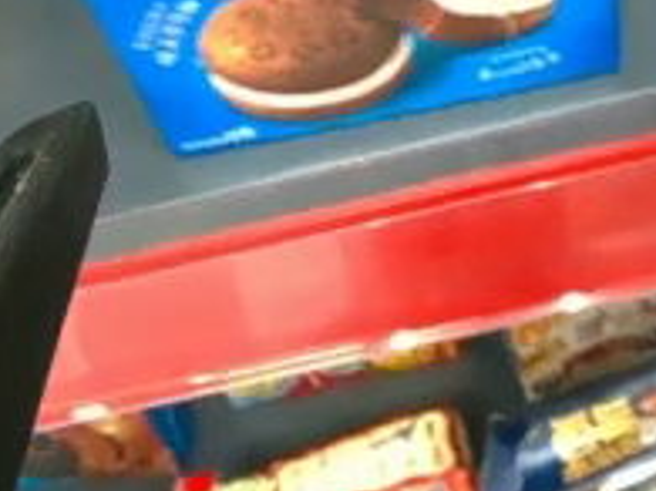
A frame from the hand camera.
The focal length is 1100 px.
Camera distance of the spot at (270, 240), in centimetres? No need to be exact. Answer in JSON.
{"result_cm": 27}
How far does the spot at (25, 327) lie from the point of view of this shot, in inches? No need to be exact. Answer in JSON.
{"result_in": 4}
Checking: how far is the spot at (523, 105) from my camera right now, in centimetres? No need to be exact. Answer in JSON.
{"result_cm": 26}
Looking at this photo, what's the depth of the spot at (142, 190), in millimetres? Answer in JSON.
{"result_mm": 279}
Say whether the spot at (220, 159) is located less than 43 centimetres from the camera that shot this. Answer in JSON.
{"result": true}
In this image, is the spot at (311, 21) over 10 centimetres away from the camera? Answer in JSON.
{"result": true}
